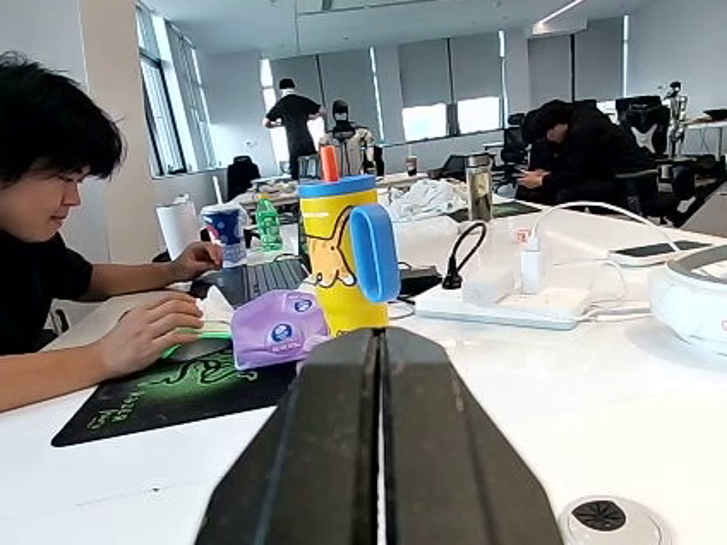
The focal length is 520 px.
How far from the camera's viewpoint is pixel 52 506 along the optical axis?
1.319 feet

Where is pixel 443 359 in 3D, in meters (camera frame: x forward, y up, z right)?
(0.081, -0.014, 0.013)

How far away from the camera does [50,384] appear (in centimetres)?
63.2

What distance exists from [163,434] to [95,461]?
6.1 centimetres

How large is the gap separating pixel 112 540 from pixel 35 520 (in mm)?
84

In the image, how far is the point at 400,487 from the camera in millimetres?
58

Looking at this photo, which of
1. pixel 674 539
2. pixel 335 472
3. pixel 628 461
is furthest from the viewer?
pixel 628 461

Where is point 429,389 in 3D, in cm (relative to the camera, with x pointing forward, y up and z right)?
(7.1, -1.6, 0.9)

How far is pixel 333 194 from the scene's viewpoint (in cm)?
53.5

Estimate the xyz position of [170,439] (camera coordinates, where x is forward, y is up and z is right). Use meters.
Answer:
(0.484, -0.159, -0.182)

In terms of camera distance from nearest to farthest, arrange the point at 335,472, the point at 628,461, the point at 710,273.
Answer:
the point at 335,472, the point at 628,461, the point at 710,273

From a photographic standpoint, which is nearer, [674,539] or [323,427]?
[323,427]

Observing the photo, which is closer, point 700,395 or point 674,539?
point 674,539

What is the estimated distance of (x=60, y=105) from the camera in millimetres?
764

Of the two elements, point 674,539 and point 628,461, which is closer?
point 674,539

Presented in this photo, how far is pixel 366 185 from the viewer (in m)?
0.54

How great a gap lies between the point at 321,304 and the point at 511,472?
526 mm

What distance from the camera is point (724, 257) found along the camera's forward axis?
618 mm

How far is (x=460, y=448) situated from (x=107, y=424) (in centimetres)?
56.7

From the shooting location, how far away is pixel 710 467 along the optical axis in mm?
336

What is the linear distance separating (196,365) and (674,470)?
0.54 meters

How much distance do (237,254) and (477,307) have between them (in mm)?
749

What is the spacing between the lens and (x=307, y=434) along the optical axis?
66mm
